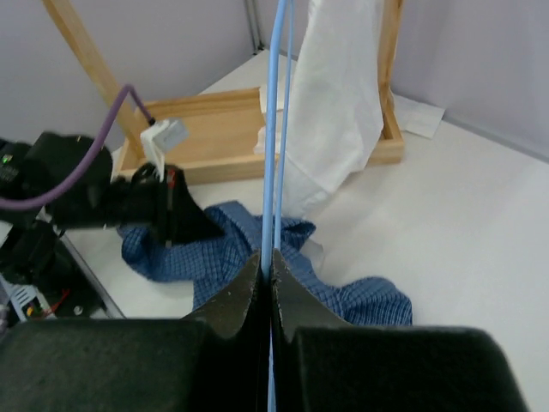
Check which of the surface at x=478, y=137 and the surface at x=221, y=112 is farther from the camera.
the surface at x=221, y=112
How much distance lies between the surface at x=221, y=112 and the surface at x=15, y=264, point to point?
around 20.3 in
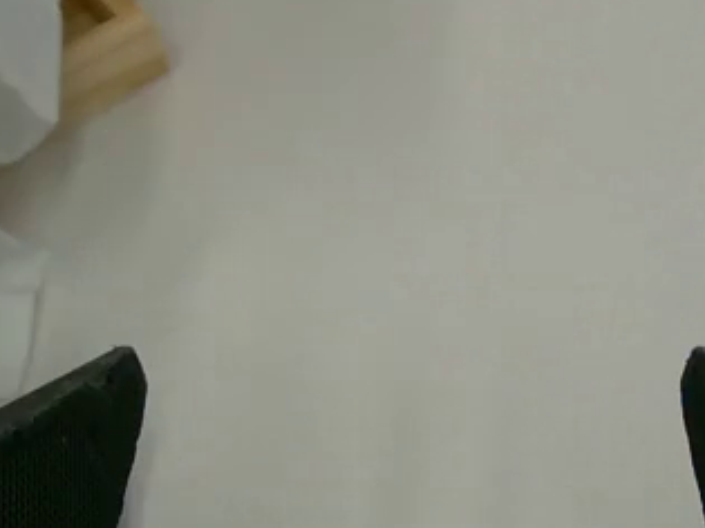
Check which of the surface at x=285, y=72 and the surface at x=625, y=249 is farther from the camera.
the surface at x=285, y=72
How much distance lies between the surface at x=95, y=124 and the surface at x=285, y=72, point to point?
around 5.3 in
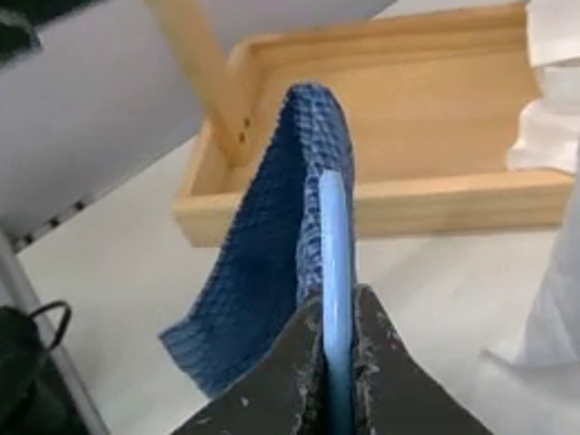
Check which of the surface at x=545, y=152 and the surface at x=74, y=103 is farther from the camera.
the surface at x=74, y=103
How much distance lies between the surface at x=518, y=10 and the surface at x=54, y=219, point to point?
around 20.3 in
